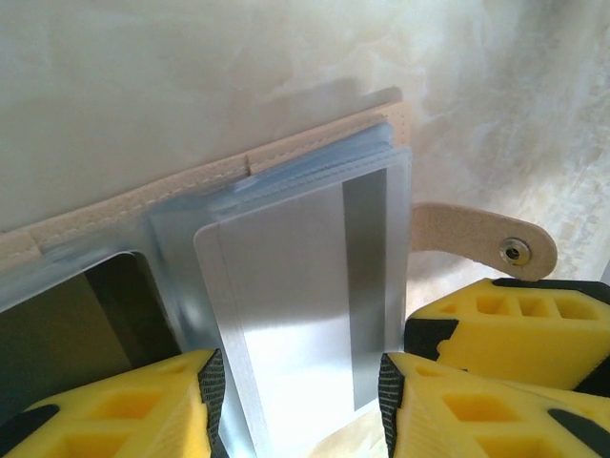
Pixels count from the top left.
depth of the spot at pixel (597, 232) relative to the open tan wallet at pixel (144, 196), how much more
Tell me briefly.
Approximately 0.318 m.
